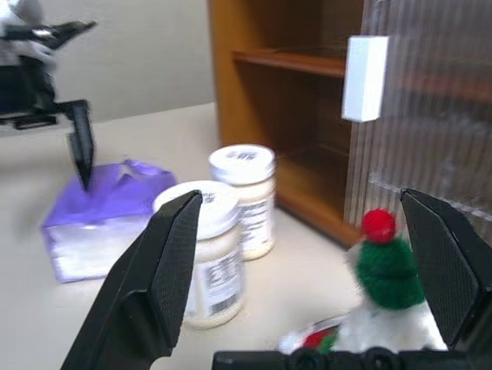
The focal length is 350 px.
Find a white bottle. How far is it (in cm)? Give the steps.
Location: (215, 298)
Opposite edges: (190, 182), (228, 320)
Size in the image = √((228 - 190)² + (320 - 182)²) = 143 px
True size ≈ 10.2 cm
Distance = focal length × true size / size in the image = 350 × 10.2 / 143 = 25.0 cm
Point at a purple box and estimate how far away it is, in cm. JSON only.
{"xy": [90, 226], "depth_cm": 26.9}
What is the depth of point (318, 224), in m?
0.337
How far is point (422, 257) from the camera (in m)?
0.094
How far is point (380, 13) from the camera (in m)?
0.228
